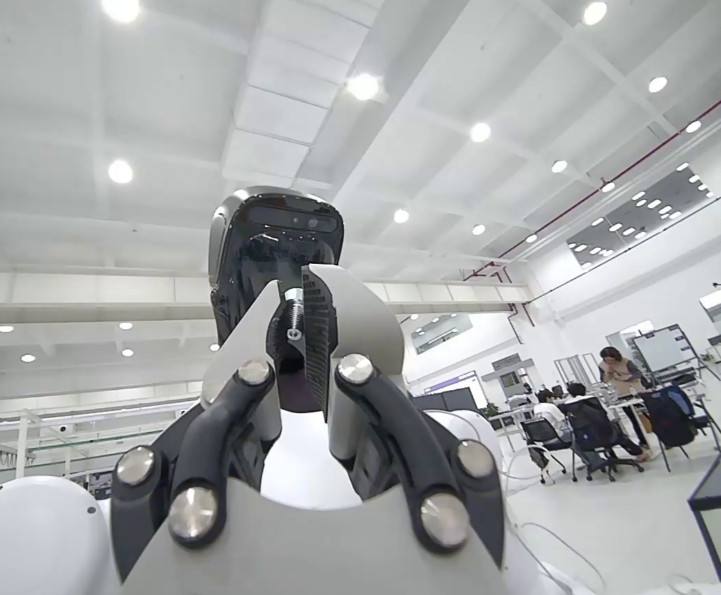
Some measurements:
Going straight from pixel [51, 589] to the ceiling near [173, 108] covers 332.1 cm.
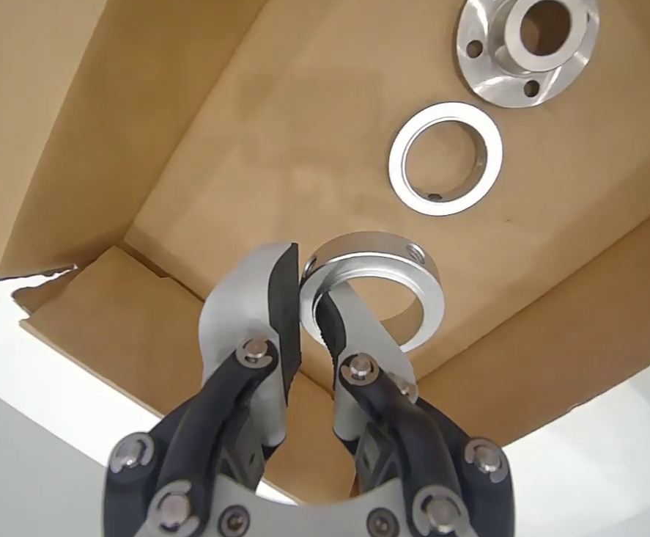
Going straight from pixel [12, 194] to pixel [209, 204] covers 8.7 cm.
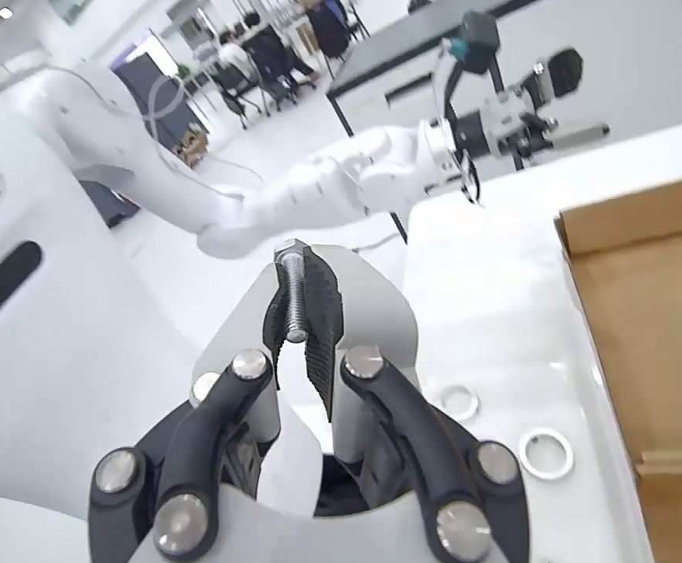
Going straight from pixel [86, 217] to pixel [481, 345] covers 47.3 cm.
